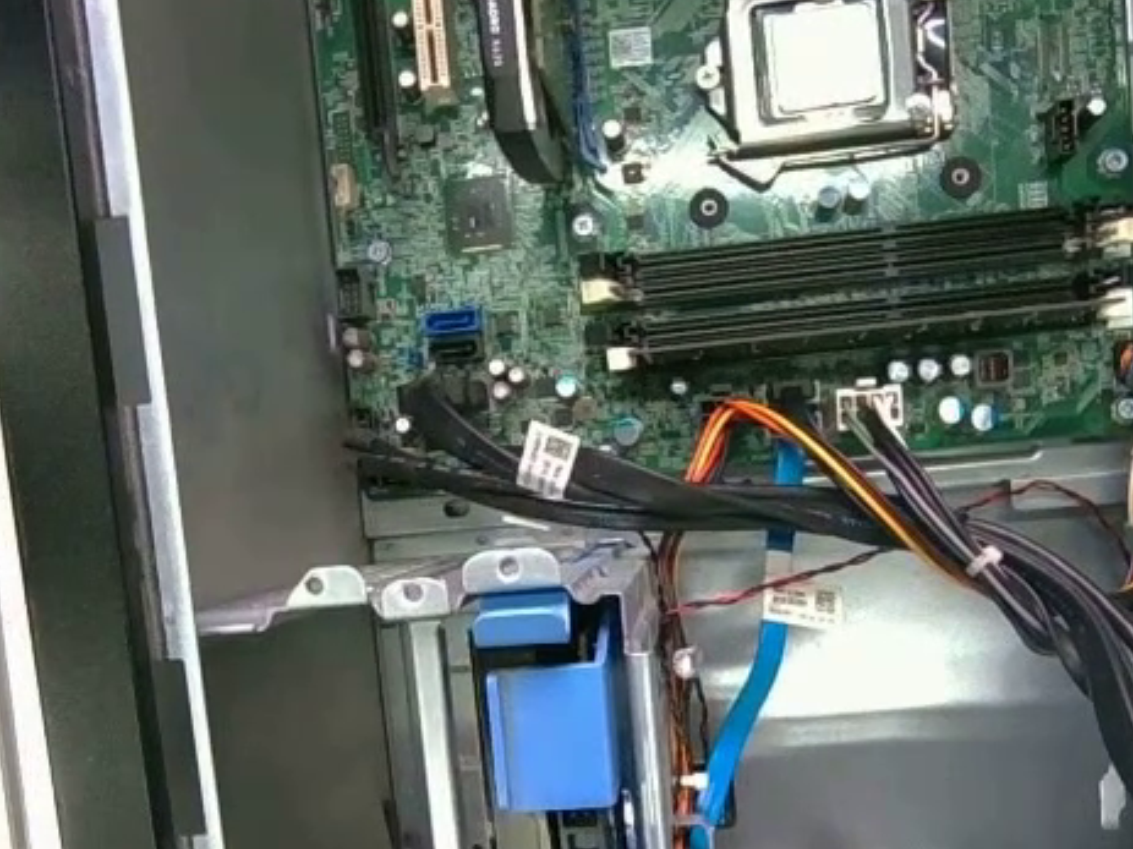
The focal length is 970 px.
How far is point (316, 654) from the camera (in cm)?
28.4
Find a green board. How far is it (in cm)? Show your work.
Pixel: (1036, 20)
Endpoints: (334, 214), (997, 214)
Apparent span = 997 - 334 = 663 px
True span: about 20.7 cm
Depth = focal length * true span / apparent span = 970 * 20.7 / 663 = 30.3 cm
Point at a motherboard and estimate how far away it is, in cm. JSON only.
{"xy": [644, 189], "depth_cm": 30.4}
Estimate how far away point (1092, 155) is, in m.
0.287
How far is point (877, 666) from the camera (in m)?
0.328
